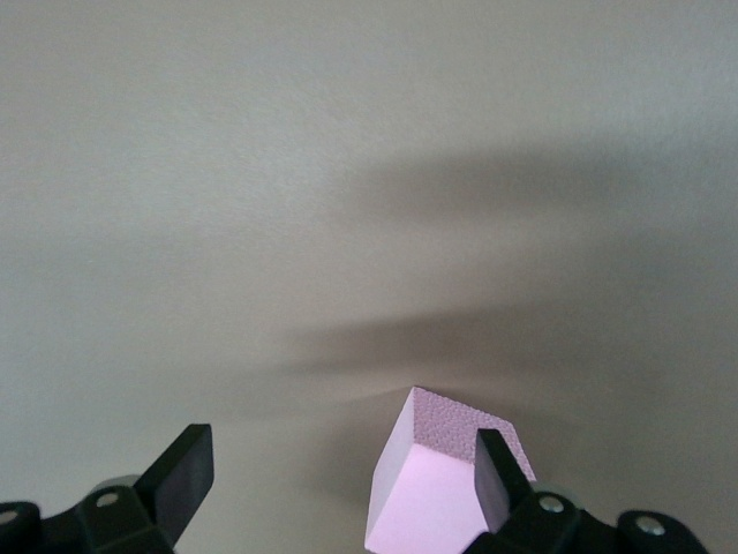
how far forward must the claw go to be level with the pale pink block
Use mm. Format: JSON
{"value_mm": 33}
For alignment with the pale pink block, is a rightward move of the end effector required? Format: JSON
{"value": true}
